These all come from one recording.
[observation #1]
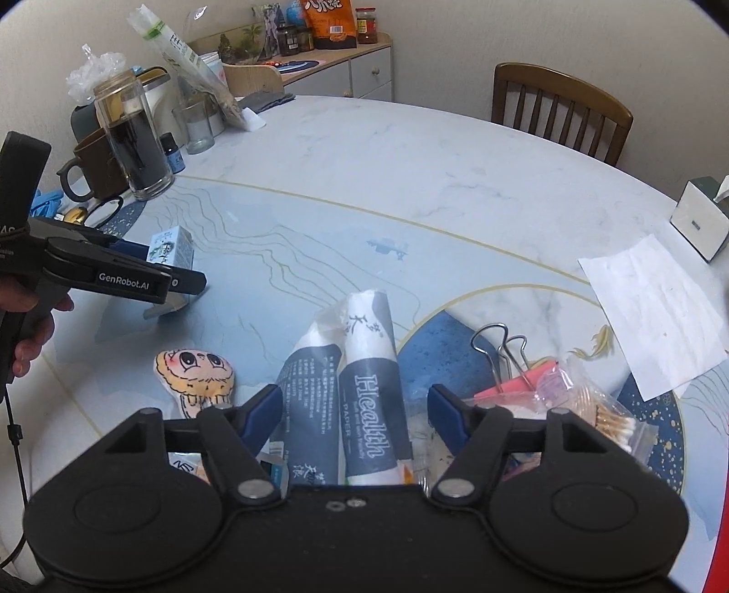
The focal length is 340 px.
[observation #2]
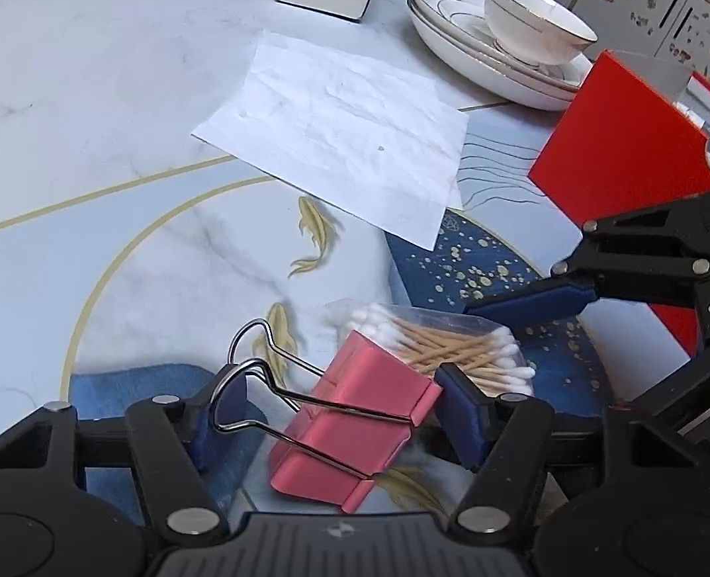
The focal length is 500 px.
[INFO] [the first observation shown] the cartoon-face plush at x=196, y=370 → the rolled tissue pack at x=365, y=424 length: 11.1 cm
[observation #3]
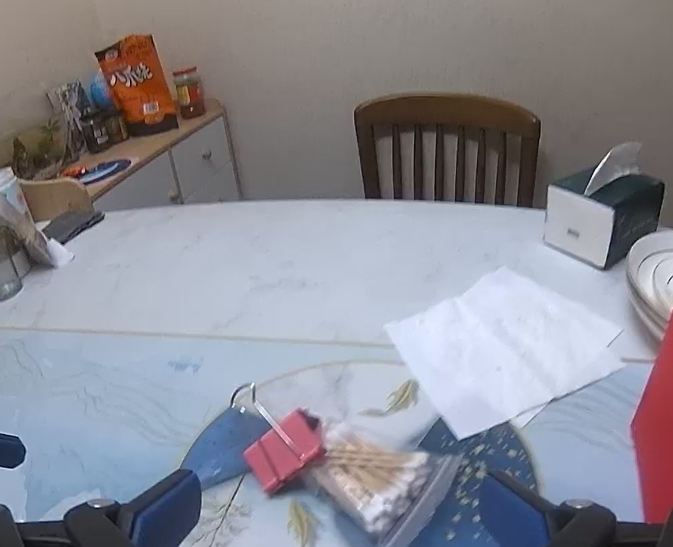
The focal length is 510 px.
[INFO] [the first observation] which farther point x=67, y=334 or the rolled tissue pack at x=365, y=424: point x=67, y=334
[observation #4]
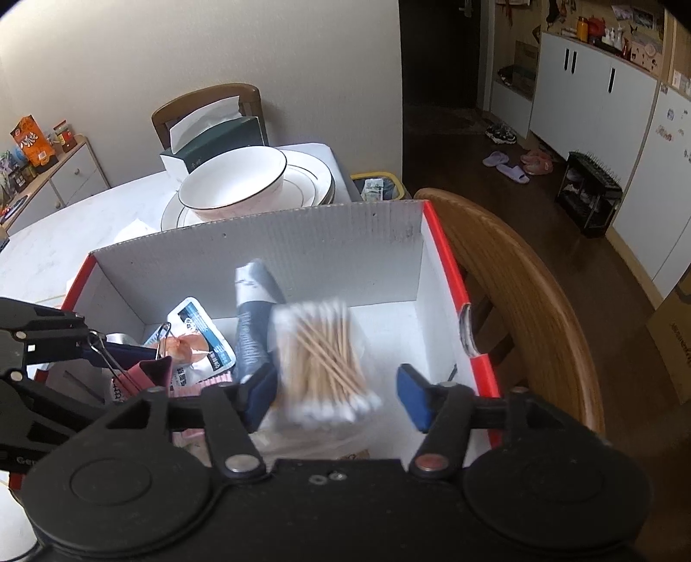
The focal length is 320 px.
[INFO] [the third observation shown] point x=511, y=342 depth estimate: 40.7 cm
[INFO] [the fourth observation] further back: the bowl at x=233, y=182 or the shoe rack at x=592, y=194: the shoe rack
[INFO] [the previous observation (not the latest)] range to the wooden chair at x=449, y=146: 125.1 cm
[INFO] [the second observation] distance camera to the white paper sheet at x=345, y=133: 29.0 cm
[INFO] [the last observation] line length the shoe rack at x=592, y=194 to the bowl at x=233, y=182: 186.5 cm
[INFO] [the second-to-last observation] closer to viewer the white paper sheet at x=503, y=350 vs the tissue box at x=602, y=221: the white paper sheet
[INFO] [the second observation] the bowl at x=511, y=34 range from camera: 36.9 cm
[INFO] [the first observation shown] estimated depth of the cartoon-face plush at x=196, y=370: 18.2 cm
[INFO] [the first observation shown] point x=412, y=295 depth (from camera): 25.2 cm
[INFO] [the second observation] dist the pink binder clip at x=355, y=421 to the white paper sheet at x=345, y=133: 19.7 cm
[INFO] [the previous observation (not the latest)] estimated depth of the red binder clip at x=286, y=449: 30.2 cm
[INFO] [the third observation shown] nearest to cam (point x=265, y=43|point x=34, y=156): point x=34, y=156
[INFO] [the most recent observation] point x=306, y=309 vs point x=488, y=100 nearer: point x=306, y=309
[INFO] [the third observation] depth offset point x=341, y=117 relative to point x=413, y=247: 71.9 cm
